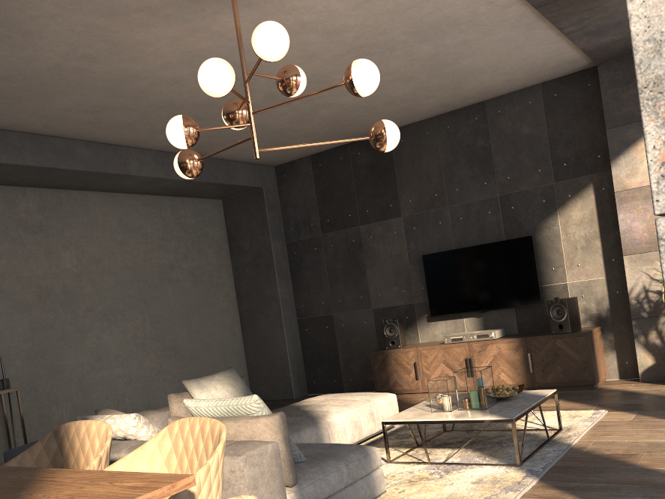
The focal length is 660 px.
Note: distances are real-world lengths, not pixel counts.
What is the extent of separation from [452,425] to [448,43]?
306 centimetres

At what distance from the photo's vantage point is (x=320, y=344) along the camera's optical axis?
8.52m

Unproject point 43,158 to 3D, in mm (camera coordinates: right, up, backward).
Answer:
(-2618, 815, -6065)

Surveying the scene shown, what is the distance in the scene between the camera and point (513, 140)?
7.10 m

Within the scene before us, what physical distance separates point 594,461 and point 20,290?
210 inches

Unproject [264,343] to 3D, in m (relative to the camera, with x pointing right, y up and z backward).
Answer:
(-0.90, -1.24, -8.66)

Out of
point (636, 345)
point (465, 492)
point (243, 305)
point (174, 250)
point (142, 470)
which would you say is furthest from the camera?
point (243, 305)

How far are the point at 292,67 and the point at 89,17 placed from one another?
1.24m

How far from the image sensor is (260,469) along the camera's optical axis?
281 cm

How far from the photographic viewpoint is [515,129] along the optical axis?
7.09 metres

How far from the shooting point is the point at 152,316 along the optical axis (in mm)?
7686

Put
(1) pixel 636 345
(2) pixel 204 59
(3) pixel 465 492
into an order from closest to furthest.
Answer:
(3) pixel 465 492, (2) pixel 204 59, (1) pixel 636 345

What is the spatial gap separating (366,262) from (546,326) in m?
2.28

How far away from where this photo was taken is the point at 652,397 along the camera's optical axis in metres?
5.46

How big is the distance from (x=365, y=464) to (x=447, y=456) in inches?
44.2

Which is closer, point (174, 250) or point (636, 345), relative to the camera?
point (636, 345)

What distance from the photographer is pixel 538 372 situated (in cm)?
643

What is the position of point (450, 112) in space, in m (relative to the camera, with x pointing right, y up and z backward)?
(1.29, 1.49, -7.49)

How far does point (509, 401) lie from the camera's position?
4469mm

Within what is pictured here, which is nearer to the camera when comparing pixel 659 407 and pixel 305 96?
pixel 305 96

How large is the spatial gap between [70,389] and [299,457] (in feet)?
13.7

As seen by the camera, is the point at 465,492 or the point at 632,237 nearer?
the point at 465,492

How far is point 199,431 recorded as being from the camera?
2245mm
